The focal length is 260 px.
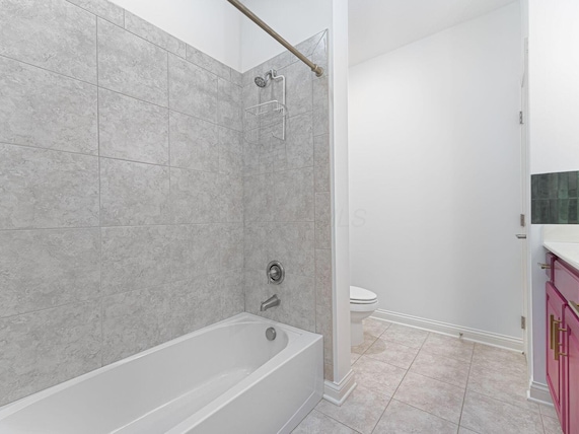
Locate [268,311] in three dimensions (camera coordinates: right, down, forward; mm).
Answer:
(-138, 641, 1797)

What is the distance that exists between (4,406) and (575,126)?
275 centimetres

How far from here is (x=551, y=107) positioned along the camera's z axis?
131 centimetres

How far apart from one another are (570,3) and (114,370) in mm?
2826

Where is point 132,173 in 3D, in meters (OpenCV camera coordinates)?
(-0.78, -0.22, 1.36)

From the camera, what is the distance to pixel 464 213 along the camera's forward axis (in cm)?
207

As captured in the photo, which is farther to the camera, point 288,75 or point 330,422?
point 288,75

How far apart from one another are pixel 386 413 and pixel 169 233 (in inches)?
59.6

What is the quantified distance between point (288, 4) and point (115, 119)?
126cm

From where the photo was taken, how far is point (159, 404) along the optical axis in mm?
1394

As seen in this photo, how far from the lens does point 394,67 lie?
2421 millimetres

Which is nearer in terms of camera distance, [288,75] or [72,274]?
[72,274]

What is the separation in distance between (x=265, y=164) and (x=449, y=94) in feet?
5.45

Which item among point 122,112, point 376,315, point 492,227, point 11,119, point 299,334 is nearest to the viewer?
point 11,119

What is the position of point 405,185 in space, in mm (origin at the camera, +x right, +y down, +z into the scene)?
(1066, -293, 2374)

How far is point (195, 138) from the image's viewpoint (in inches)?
64.0

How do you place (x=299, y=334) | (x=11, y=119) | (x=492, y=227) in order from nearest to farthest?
(x=11, y=119) → (x=299, y=334) → (x=492, y=227)

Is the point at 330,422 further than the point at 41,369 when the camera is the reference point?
Yes

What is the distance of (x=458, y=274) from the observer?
2.11 meters

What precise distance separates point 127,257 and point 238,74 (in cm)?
140

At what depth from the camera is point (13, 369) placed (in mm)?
1050

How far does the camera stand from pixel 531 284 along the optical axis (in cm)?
138

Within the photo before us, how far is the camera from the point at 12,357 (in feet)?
3.44
